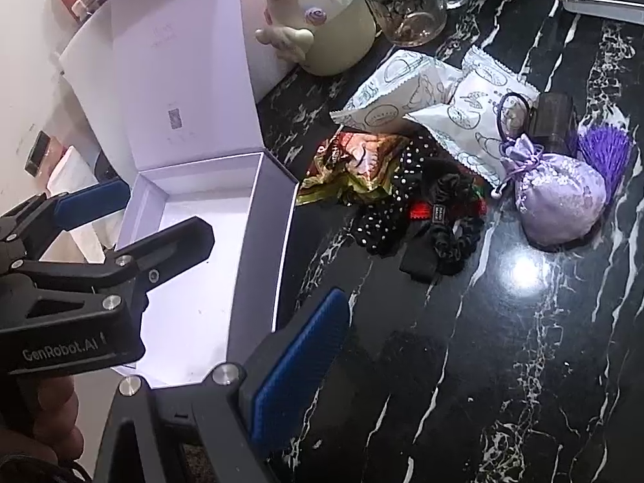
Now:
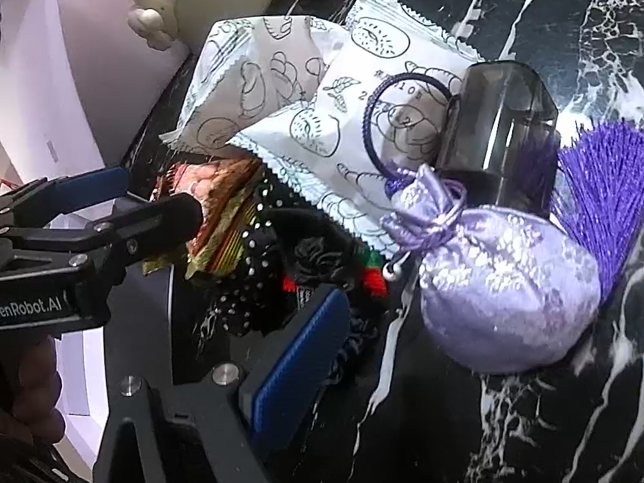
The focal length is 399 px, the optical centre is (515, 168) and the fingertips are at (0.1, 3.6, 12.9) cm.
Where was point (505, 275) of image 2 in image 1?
[565, 180]
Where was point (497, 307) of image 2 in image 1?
[562, 192]
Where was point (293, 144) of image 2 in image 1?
[447, 122]
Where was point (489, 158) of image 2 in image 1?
[554, 132]
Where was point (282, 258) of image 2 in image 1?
[421, 191]
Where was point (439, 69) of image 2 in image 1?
[523, 94]
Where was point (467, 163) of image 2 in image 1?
[544, 134]
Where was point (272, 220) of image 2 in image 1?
[423, 165]
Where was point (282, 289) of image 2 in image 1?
[410, 218]
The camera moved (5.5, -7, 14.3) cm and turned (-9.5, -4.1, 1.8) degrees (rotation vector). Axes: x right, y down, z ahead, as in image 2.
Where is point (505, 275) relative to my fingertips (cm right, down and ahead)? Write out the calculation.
Match in image 1: (565, 180)
Lens distortion: small
Without the rotation = (565, 180) rotated by (9.5, 4.1, -1.8) degrees = (594, 111)
Parallax in y = 111 − 275 = -164 px
Pixels from centre = 111 − 168 = -57 px
Depth = (focal length × move down − pixels from centre × move ahead) ÷ parallax = (399 × (-7) − (-57) × 14.3) ÷ (-164) = (-2793 − (-815.1)) ÷ (-164) = -1977.9 ÷ (-164) = 12.1 cm
Right of the camera = (x − centre x) × depth ÷ focal length = (505 − 515) × 12.1 ÷ 399 = -0.3 cm
Down from the camera = (y − centre y) × depth ÷ focal length = (275 − 168) × 12.1 ÷ 399 = 3.2 cm
Offset = (right, down, depth) − fingertips = (-0.3, 3.2, 12.1) − (0.1, 3.6, 12.9) = (-0.4, -0.4, -0.8) cm
Would closing now pinch that exact spot? yes
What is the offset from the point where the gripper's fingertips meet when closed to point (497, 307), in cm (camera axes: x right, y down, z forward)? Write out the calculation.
Match in image 1: (562, 192)
Lens distortion: small
Without the rotation = (562, 192) rotated by (9.5, 4.1, -1.8) degrees = (591, 124)
Parallax in y = 124 − 307 = -183 px
Pixels from centre = 124 − 168 = -44 px
Depth = (focal length × move down − pixels from centre × move ahead) ÷ parallax = (399 × (-7) − (-44) × 14.3) ÷ (-183) = (-2793 − (-629.2)) ÷ (-183) = -2163.8 ÷ (-183) = 11.8 cm
Right of the camera ≈ -0.5 cm
Down from the camera ≈ 4.3 cm
Offset = (right, down, depth) − fingertips = (-0.5, 4.3, 11.8) − (0.1, 3.6, 12.9) = (-0.6, 0.7, -1.1) cm
Would closing now pinch that exact spot? yes
